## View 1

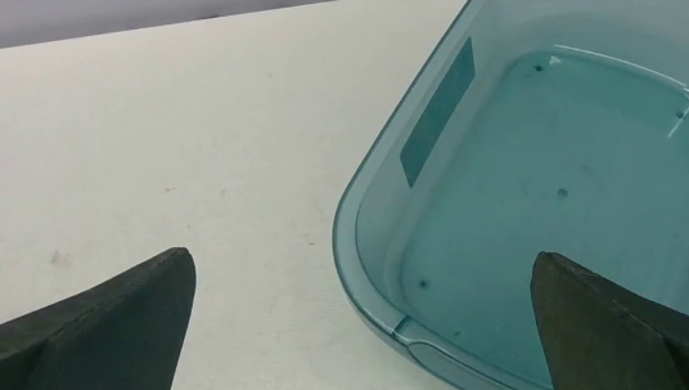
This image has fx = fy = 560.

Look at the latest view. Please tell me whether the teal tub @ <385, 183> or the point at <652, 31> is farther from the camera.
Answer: point at <652, 31>
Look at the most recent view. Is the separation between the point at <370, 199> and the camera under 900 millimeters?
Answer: Yes
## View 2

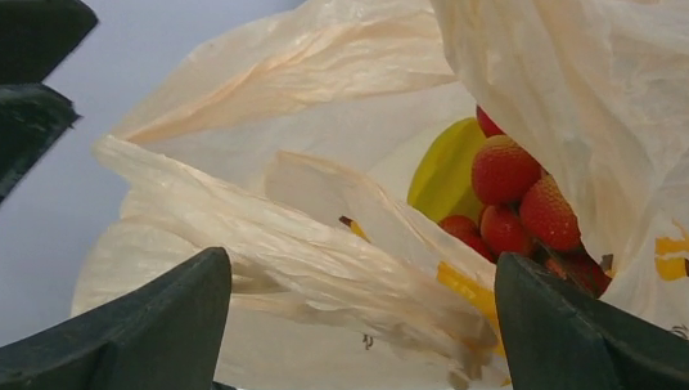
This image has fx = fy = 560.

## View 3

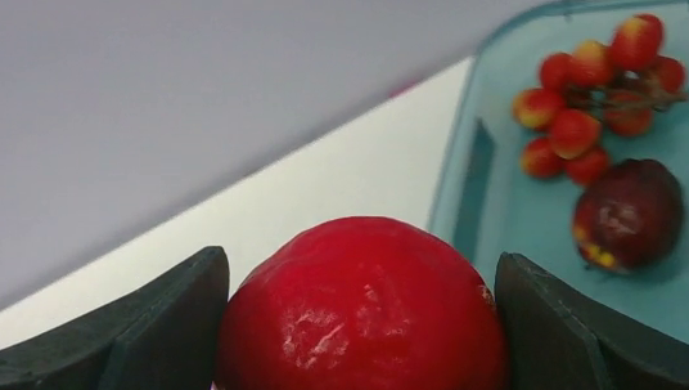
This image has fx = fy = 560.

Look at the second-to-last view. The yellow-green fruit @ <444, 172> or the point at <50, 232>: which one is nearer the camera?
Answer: yellow-green fruit @ <444, 172>
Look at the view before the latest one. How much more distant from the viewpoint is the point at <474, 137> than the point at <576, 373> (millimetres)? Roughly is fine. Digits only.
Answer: 266
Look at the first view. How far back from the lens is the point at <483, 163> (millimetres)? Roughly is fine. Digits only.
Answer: 461
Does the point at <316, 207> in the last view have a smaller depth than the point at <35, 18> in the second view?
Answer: No
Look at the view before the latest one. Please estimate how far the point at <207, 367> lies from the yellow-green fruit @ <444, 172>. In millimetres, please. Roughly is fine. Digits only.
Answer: 253
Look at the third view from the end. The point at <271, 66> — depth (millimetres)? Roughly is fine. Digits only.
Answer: 546
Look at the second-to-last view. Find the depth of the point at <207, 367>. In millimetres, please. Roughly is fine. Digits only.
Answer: 131
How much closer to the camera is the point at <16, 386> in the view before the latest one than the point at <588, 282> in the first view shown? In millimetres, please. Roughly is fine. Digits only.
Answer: 50
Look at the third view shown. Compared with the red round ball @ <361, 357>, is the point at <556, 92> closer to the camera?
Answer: No
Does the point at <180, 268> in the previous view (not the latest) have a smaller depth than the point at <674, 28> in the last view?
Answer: Yes
